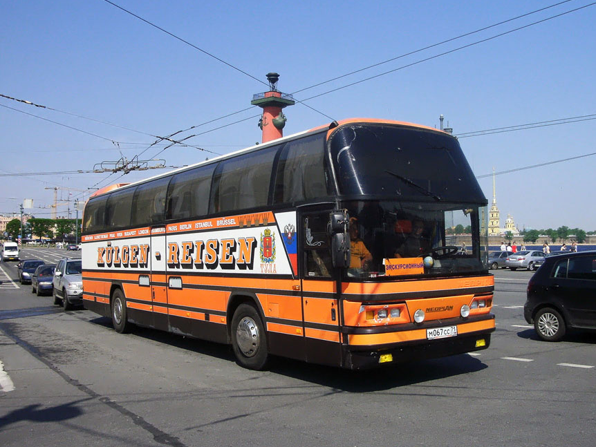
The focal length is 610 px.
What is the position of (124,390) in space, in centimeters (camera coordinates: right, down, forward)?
(-235, 225, 838)

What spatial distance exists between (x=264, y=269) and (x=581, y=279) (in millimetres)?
5864

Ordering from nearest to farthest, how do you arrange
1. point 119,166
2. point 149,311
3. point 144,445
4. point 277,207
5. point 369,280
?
point 144,445
point 369,280
point 277,207
point 149,311
point 119,166

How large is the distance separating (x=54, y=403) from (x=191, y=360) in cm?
330

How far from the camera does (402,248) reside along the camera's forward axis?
298 inches

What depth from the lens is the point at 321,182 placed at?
786 centimetres

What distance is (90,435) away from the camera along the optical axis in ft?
20.4

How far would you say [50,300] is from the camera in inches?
989

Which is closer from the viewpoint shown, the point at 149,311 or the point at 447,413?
the point at 447,413

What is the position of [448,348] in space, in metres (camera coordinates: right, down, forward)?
(1.97, 1.64, 7.99)

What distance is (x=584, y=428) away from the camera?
5802mm

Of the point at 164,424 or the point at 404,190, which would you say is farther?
the point at 404,190

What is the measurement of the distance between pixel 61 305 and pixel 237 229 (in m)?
15.9

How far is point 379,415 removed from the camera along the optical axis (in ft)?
21.7

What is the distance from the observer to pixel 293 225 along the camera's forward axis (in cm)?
837

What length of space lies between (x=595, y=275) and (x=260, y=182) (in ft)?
20.2

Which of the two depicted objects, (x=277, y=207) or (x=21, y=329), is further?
(x=21, y=329)

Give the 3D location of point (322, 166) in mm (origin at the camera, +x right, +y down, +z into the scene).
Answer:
(318, -733, 7885)

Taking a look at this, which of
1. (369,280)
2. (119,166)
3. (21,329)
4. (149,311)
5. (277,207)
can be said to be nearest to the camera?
(369,280)

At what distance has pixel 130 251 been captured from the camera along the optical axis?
14.2 meters

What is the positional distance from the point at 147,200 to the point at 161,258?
163 cm

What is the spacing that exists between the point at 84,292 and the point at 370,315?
1238 cm

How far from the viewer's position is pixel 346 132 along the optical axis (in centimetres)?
786
